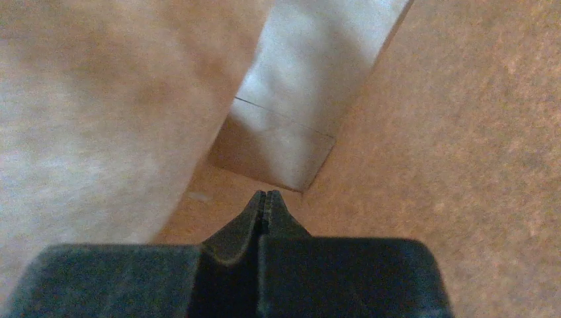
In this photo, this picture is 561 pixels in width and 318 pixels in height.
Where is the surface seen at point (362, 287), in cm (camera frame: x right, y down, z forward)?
(0.9, 1.3, 3.0)

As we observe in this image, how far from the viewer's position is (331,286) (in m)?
0.03

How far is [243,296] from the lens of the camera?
0.05 metres

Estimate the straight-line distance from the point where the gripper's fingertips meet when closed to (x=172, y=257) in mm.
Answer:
118

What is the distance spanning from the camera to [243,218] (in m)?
0.10

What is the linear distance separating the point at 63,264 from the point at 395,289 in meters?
0.04

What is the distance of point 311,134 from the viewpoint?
0.28m

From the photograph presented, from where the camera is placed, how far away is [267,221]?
9.9 cm

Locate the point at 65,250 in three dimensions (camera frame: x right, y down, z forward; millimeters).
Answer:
(-25, 10, 32)

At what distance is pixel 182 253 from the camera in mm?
32

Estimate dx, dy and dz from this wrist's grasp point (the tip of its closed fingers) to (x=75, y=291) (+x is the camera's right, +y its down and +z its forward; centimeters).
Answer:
(-1.3, -0.4, -12.0)

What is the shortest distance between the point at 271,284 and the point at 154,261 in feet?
0.04

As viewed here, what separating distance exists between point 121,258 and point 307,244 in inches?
0.83

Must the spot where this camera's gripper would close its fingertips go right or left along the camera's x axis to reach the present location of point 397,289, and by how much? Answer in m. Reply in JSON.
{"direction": "right", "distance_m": 0.020}

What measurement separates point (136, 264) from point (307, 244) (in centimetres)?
1.9

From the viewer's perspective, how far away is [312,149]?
0.29m

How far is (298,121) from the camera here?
27.5cm

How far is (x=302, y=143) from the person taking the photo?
0.28 meters

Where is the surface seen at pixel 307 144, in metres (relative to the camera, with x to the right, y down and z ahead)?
(0.026, -0.018, 0.285)
